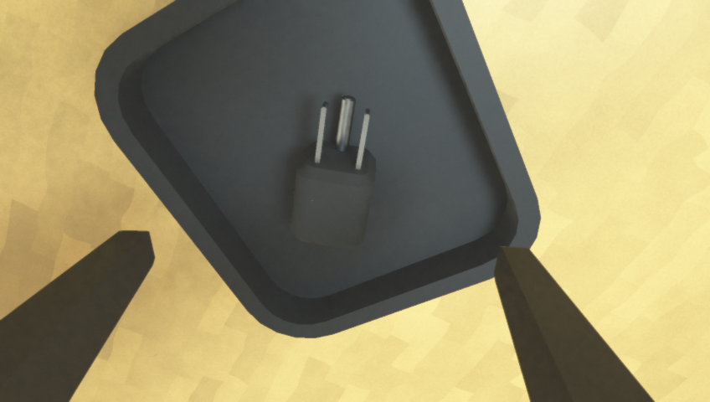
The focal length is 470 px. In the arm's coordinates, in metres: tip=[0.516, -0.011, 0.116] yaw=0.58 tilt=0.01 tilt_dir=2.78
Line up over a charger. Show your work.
Charger: pixel (334, 184)
Where the gripper would land: (338, 173)
Offset right in the picture ≈ 0.000 m
Offset up in the picture ≈ -0.002 m
Picture right, in the arm's axes = (cos(yaw), sin(yaw)) = (cos(0.58), sin(0.58)) = (0.836, 0.548)
Picture up, in the arm's axes = (-sin(yaw), cos(yaw)) = (-0.548, 0.836)
Move = offset right × picture right + offset up × picture up = 0.000 × (0.836, 0.548) + (-0.002) × (-0.548, 0.836) = (0.001, -0.002) m
New position = tip + move = (0.516, -0.011) + (0.001, -0.002) = (0.517, -0.013) m
Length of the move = √(0.001² + (-0.002)²) = 0.002 m
Lined up already (within 0.02 m)? 0.002 < 0.02, so yes
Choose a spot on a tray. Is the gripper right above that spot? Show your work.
Tray: pixel (256, 122)
Where the gripper would land: (338, 173)
Offset right in the picture ≈ -0.030 m
Offset up in the picture ≈ 0.007 m
Picture right, in the arm's axes = (cos(yaw), sin(yaw)) = (cos(0.58), sin(0.58)) = (0.836, 0.548)
Picture up, in the arm's axes = (-sin(yaw), cos(yaw)) = (-0.548, 0.836)
Move = offset right × picture right + offset up × picture up = -0.030 × (0.836, 0.548) + 0.007 × (-0.548, 0.836) = (-0.029, -0.011) m
New position = tip + move = (0.516, -0.011) + (-0.029, -0.011) = (0.487, -0.022) m
Length of the move = √((-0.029)² + (-0.011)²) = 0.031 m
Lined up (within 0.02 m)? 0.031 ≥ 0.02, so no
